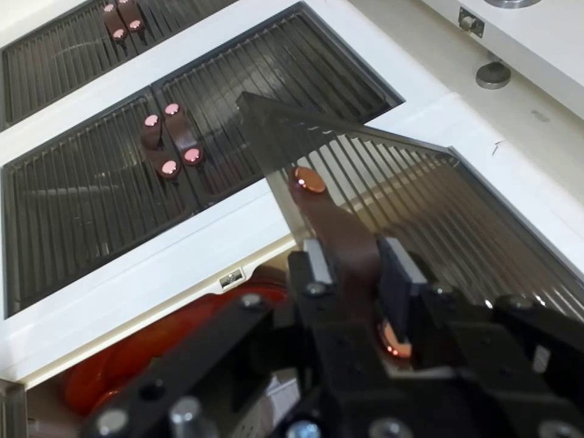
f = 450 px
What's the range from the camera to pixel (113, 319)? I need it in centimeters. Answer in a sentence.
From the look of it, pixel (113, 319) is 35.3 cm from the camera.
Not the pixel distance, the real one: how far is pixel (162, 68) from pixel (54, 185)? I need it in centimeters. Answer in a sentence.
The segment joining pixel (162, 68) and pixel (54, 185) has a length of 18.3 cm.
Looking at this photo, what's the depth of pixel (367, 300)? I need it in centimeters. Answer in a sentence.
From the look of it, pixel (367, 300) is 15.6 cm from the camera.
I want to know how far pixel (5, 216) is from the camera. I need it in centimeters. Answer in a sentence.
The estimated depth of pixel (5, 216) from the camera is 44.9 cm.
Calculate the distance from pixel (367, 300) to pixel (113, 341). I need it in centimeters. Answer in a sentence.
A string stretched from pixel (367, 300) to pixel (113, 341) would measure 27.2 cm.
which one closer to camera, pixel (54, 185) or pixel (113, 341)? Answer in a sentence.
Looking at pixel (54, 185) and pixel (113, 341), the camera sits closer to pixel (113, 341).
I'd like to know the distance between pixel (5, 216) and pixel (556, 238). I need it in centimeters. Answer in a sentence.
Taking depth into account, pixel (5, 216) and pixel (556, 238) are 49.3 cm apart.
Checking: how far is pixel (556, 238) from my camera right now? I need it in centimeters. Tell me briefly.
The picture puts pixel (556, 238) at a depth of 29.8 cm.
